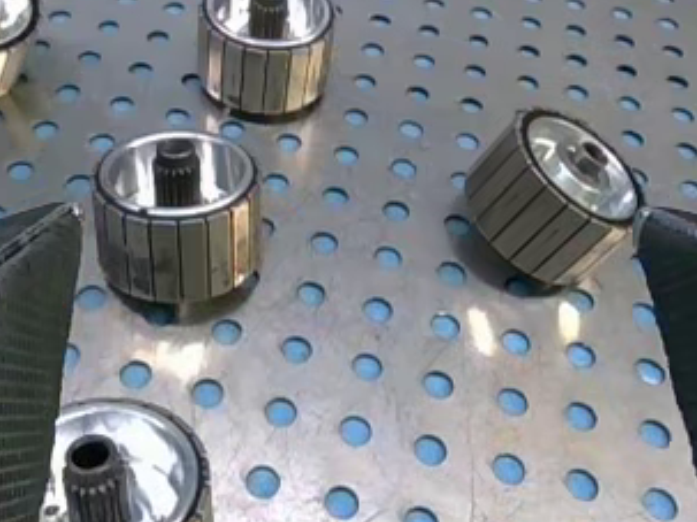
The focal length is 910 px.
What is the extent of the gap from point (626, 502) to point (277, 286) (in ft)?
0.28

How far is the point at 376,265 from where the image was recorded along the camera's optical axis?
0.22m

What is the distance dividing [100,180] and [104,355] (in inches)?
1.45

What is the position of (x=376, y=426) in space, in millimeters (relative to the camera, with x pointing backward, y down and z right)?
(-192, 34, 5)

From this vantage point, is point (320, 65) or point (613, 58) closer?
point (320, 65)

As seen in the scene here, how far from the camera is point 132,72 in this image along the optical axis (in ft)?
0.81

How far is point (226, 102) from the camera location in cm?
23.8

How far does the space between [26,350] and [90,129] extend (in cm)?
15.7

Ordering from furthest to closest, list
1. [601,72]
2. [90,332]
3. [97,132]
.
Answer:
1. [601,72]
2. [97,132]
3. [90,332]

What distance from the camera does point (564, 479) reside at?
0.629 ft

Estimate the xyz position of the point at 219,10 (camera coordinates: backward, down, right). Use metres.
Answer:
(-0.233, -0.067, -0.034)

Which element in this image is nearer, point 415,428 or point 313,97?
point 415,428

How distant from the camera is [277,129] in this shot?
0.791 feet

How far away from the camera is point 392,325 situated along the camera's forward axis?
0.21 meters

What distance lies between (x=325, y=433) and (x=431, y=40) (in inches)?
5.41

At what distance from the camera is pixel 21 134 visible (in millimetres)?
224

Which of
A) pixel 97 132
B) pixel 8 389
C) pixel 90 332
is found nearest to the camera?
pixel 8 389

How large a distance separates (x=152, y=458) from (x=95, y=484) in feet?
0.05

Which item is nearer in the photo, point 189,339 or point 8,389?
point 8,389

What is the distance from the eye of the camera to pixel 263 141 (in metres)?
0.24

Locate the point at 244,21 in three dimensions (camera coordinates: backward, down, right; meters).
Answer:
(-0.236, -0.064, -0.028)

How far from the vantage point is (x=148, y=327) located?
196 mm
